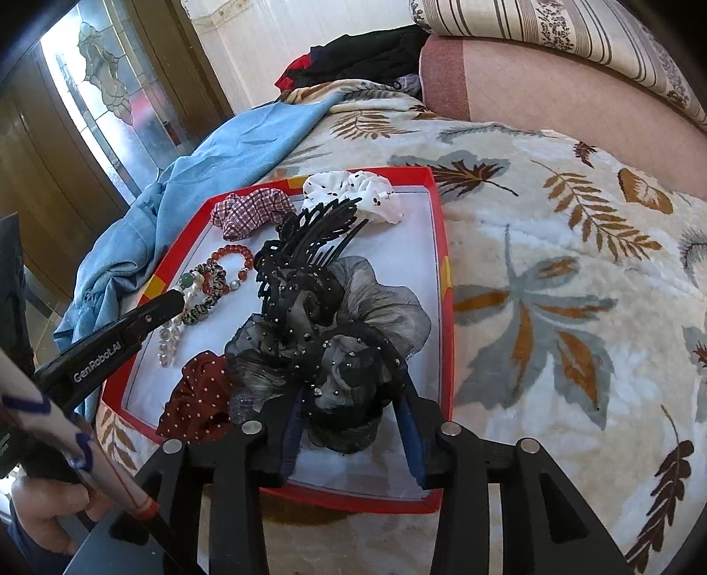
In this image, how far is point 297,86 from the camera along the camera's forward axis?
1.810ft

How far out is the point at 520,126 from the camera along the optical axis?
0.346 meters

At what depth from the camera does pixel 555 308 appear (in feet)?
0.495

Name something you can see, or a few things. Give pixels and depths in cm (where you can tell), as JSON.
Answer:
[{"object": "dark red dotted scrunchie", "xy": [199, 398], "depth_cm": 12.9}, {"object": "leaf-patterned blanket", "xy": [553, 265], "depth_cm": 16.8}, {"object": "black tulle hair flower", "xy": [345, 336], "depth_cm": 10.5}, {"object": "pearl strand", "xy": [170, 341]}, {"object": "red-rimmed tray", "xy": [444, 247], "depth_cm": 16.4}, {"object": "black comb clip", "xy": [309, 239], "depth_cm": 16.6}]

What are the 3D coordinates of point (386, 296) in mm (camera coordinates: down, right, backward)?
(-5, 18, -127)

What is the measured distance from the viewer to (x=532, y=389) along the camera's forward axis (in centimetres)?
12.8

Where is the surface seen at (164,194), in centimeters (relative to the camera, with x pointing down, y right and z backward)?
(-18.1, -29.9, -33.9)

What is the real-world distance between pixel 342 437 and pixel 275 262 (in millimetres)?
101

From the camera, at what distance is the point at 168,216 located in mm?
303

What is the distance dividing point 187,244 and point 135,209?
19.6 cm

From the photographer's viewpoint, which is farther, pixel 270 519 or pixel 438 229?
pixel 438 229

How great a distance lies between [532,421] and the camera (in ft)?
0.384

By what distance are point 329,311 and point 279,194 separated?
154 mm

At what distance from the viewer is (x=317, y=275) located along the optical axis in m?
0.135

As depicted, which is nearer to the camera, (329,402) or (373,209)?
(329,402)

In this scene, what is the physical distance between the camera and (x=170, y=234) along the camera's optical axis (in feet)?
0.951

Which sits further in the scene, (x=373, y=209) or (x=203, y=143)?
(x=203, y=143)

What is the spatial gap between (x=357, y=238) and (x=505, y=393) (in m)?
0.160
